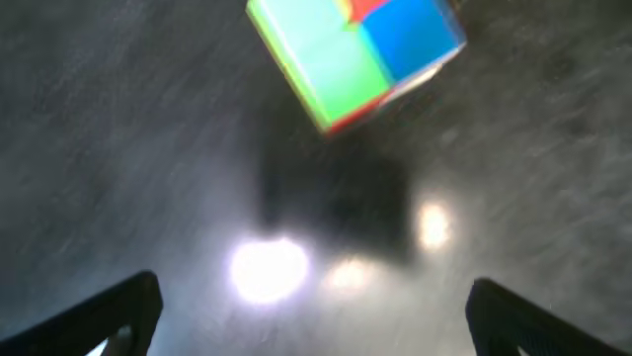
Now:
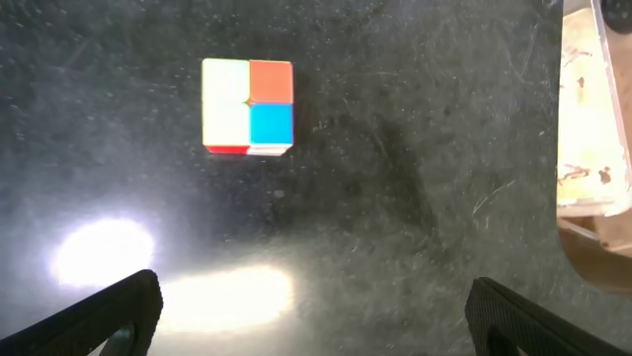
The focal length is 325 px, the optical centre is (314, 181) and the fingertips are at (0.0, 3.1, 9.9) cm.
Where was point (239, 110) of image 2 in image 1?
[344, 41]
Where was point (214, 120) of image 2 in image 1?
[317, 76]
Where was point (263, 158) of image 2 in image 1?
[404, 100]
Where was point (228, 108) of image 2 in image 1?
[326, 47]
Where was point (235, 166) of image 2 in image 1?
[369, 133]
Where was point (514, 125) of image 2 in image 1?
out of view
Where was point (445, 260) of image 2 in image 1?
out of view
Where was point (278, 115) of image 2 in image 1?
[418, 9]
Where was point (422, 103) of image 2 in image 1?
out of view
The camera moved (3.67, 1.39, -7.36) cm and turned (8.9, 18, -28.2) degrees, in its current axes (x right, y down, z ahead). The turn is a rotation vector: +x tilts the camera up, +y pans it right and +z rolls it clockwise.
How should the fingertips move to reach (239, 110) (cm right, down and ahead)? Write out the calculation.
Same point in image 1: (344, 41)
Lens distortion: small
Without the rotation = (344, 41) rotated by (-8.9, -18, 28.2) degrees = (294, 102)
Disparity in x = 294 - 239 = 55 px
Pixels from centre = 294 - 314 = -20 px
Depth = (focal length * move right - pixels from centre * move ahead) / disparity = (325 * 3.67 - (-20) * (-7.36)) / 55 = (1192.75 - 147.2) / 55 = 1045.55 / 55 = 19.0 cm
Right of the camera = (x - centre x) * depth / focal length = (239 - 314) * 19.0 / 325 = -4.4 cm
Down from the camera = (y - centre y) * depth / focal length = (110 - 181) * 19.0 / 325 = -4.2 cm
From the fingertips = (right, down, depth) - fingertips = (-4.4, -4.2, 19.0) - (0.0, 3.1, 9.9) = (-4.4, -7.3, 9.1) cm
Would the fingertips close on that exact spot? no
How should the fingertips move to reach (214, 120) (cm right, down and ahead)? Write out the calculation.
Same point in image 1: (317, 76)
Lens distortion: small
Without the rotation = (317, 76) rotated by (-8.9, -18, 28.2) degrees = (255, 115)
Disparity in x = 255 - 214 = 41 px
Pixels from centre = 255 - 314 = -59 px
Depth = (focal length * move right - pixels from centre * move ahead) / disparity = (325 * 3.67 - (-59) * (-7.36)) / 41 = (1192.75 - 434.24) / 41 = 758.51 / 41 = 18.5 cm
Right of the camera = (x - centre x) * depth / focal length = (214 - 314) * 18.5 / 325 = -5.7 cm
Down from the camera = (y - centre y) * depth / focal length = (120 - 181) * 18.5 / 325 = -3.5 cm
From the fingertips = (right, down, depth) - fingertips = (-5.7, -3.5, 18.5) - (0.0, 3.1, 9.9) = (-5.7, -6.6, 8.6) cm
Would the fingertips close on that exact spot? no
